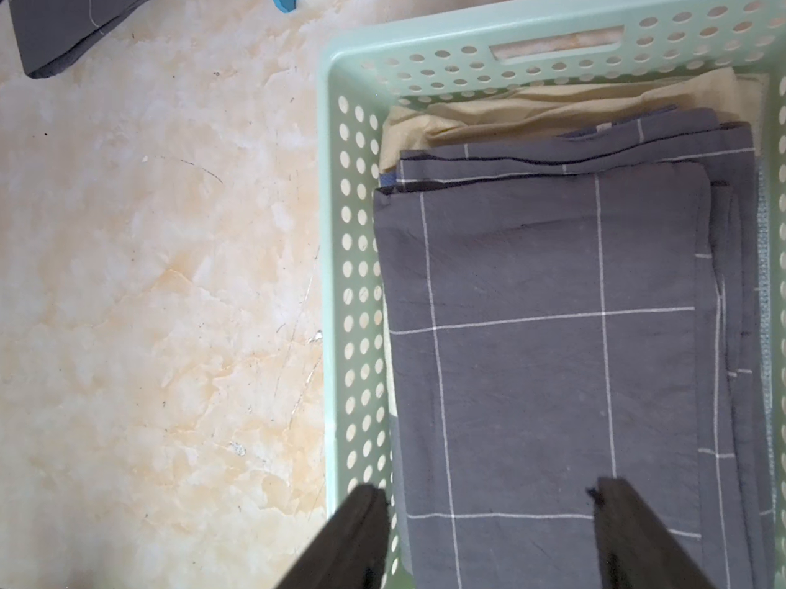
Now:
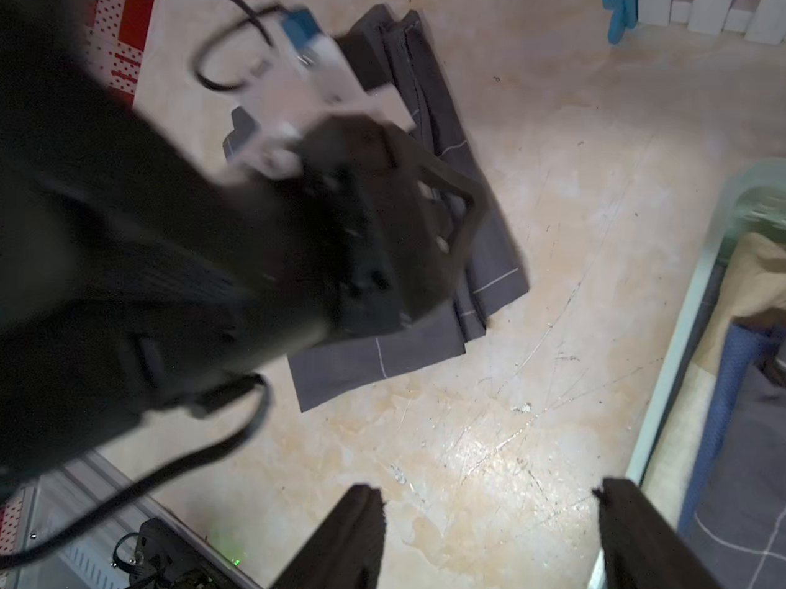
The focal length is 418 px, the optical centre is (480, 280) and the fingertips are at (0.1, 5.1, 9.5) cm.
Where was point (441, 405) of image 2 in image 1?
[253, 367]
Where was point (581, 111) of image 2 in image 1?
[284, 74]
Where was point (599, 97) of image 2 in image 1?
[294, 58]
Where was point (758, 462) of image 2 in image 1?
[397, 257]
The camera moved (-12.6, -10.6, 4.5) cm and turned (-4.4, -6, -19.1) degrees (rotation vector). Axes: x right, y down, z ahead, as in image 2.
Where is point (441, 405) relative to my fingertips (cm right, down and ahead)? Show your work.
In image 1: (253, 367)
Lens distortion: small
Corrected for the turn = (253, 367) rotated by (4.4, 6, 19.1) degrees = (298, 264)
Disparity in x = 298 − 441 = -143 px
Pixels from centre = 298 − 480 = -182 px
Depth = (focal length × move right − pixels from centre × move ahead) / disparity = (418 × (-12.6) − (-182) × 4.5) / (-143) = (-5266.8 − (-819)) / (-143) = -4447.8 / (-143) = 31.1 cm
Right of the camera ≈ -2.9 cm
Down from the camera ≈ 8.7 cm
Offset = (right, down, depth) − fingertips = (-2.9, 8.7, 31.1) − (0.1, 5.1, 9.5) = (-3.0, 3.6, 21.6) cm
Between the fingers? no
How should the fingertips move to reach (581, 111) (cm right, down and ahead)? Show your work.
In image 1: (284, 74)
Lens distortion: small
Corrected for the turn = (284, 74) rotated by (4.4, 6, 19.1) degrees = (410, -6)
Disparity in x = 410 − 581 = -171 px
Pixels from centre = 410 − 480 = -70 px
Depth = (focal length × move right − pixels from centre × move ahead) / disparity = (418 × (-12.6) − (-70) × 4.5) / (-171) = (-5266.8 − (-315)) / (-171) = -4951.8 / (-171) = 29.0 cm
Right of the camera ≈ 7.0 cm
Down from the camera ≈ -10.9 cm
Offset = (right, down, depth) − fingertips = (7.0, -10.9, 29.0) − (0.1, 5.1, 9.5) = (6.9, -16.0, 19.5) cm
Between the fingers? no
